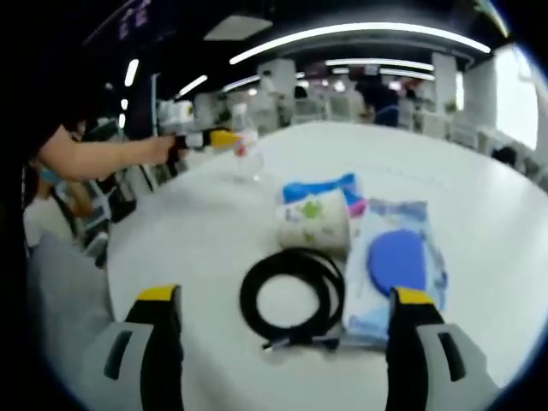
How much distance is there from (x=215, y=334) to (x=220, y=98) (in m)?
5.081

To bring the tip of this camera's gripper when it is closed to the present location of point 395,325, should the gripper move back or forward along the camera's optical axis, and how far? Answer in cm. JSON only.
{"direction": "back", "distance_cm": 6.5}

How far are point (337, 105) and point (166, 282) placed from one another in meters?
2.822

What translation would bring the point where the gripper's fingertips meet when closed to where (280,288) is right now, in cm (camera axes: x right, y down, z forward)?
(-1.3, 3.0, 5.6)

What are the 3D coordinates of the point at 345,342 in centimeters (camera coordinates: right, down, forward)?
(5.0, 10.7, 11.0)

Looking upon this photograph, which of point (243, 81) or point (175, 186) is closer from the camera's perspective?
point (175, 186)

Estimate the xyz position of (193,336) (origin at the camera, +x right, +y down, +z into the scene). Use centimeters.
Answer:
(-9.3, 13.4, 14.0)

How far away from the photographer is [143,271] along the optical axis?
0.219m

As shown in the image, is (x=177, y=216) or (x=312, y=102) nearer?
(x=177, y=216)

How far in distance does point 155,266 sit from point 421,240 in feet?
1.279

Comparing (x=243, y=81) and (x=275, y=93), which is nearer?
(x=275, y=93)

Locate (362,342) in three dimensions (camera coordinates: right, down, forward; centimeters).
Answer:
(6.4, 10.7, 10.6)

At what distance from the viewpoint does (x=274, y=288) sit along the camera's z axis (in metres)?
0.184

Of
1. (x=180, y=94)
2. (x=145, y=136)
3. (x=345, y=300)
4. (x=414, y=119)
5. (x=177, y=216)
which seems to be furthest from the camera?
(x=180, y=94)

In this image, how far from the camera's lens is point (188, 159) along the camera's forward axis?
172.2 centimetres

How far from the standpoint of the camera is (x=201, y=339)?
13.7 cm

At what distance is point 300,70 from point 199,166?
4.318 meters

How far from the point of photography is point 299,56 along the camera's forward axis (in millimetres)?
3232

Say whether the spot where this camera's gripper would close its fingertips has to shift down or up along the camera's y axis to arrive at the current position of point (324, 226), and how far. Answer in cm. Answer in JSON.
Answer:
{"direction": "up", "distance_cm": 3.7}

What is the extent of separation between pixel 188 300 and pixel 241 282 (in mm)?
71

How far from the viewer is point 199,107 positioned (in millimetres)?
3906

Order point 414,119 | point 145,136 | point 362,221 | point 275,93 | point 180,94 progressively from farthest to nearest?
point 180,94 > point 275,93 > point 414,119 > point 145,136 > point 362,221

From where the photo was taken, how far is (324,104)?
2591 millimetres

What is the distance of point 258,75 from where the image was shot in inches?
145.00

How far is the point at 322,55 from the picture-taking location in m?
3.075

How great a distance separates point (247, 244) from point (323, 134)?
2.066ft

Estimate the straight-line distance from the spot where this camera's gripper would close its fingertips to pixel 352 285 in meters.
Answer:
0.065
